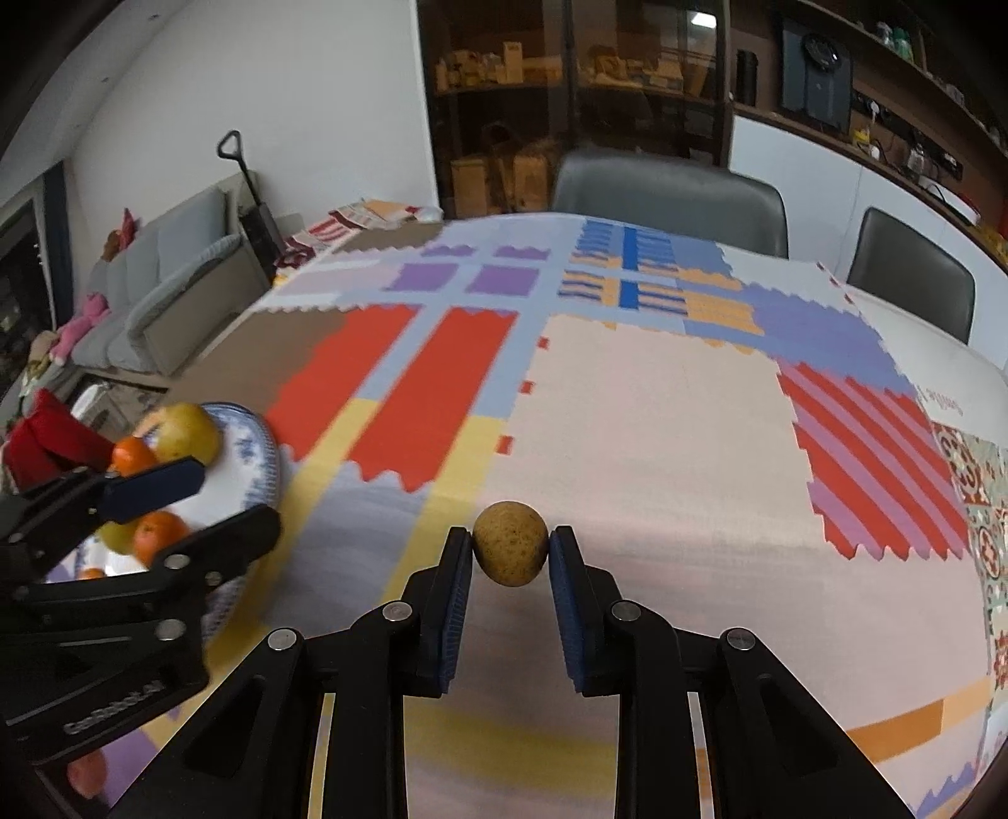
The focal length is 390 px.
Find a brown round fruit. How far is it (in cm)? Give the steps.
Location: (509, 530)
Edges: (510, 501), (510, 586)
Apparent size = 586 − 501 = 85 px
Physical size ≈ 2.7 cm
Depth = focal length × physical size / apparent size = 390 × 2.7 / 85 = 12.4 cm
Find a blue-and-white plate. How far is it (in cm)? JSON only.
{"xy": [243, 479], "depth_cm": 19.5}
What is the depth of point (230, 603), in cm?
13.8
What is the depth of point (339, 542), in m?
0.18
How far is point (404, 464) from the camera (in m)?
0.21
